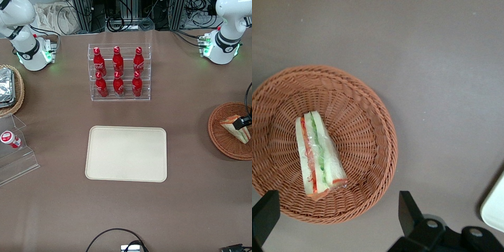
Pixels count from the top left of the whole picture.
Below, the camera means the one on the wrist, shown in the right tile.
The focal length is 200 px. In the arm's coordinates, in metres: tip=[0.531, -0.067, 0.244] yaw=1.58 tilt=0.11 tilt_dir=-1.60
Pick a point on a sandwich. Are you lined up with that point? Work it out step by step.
Sandwich: at (318, 155)
Going straight down, the gripper lands at: (362, 137)
Gap right in the picture ≈ -0.064 m
Gap up in the picture ≈ -0.015 m
Picture right, in the arm's axes = (cos(yaw), sin(yaw)) = (cos(1.58), sin(1.58)) = (-0.009, 1.000)
Picture up, in the arm's axes = (-sin(yaw), cos(yaw)) = (-1.000, -0.009)
Move = gap right × picture right + gap up × picture up = -0.064 × (-0.009, 1.000) + (-0.015) × (-1.000, -0.009) = (0.016, -0.064) m
Goal = tip + move = (0.531, -0.067) + (0.016, -0.064) = (0.547, -0.131) m
Distance to move = √(0.016² + (-0.064)²) = 0.066 m
Lined up (within 0.02 m)? 0.066 ≥ 0.02, so no
